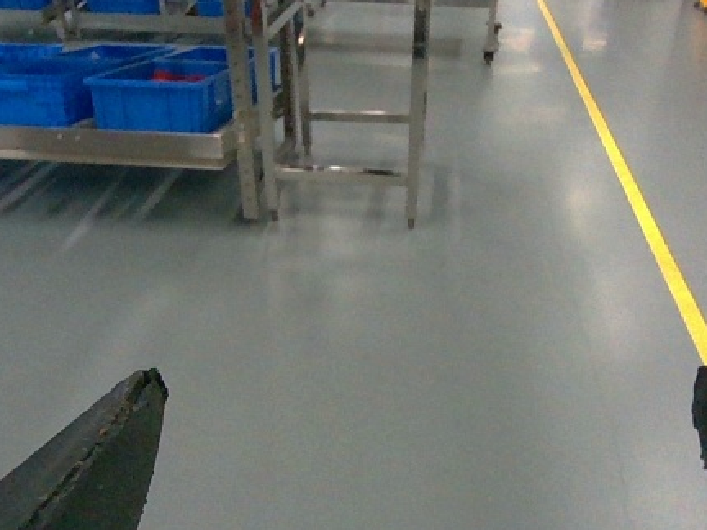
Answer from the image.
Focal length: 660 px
Q: Quick one: how much further out is the point at (162, 130) than the point at (94, 521)?
A: 1.85 m B: 0.89 m
A: A
Q: For the log: distance between the point at (162, 130) and the point at (102, 123)?
A: 0.09 m B: 0.19 m C: 0.73 m D: 0.37 m
A: B
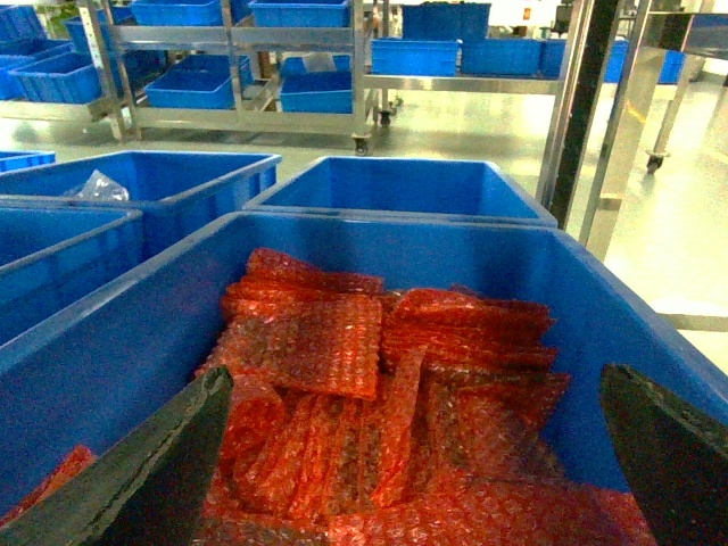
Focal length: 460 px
Q: Quick one: how much further out is the point at (652, 43) than the point at (290, 223)?
A: 0.13 m B: 0.18 m
A: A
Q: For the log: distance between the point at (290, 223) and the point at (180, 350)?
A: 0.09 m B: 0.02 m C: 0.04 m D: 0.18 m
A: D
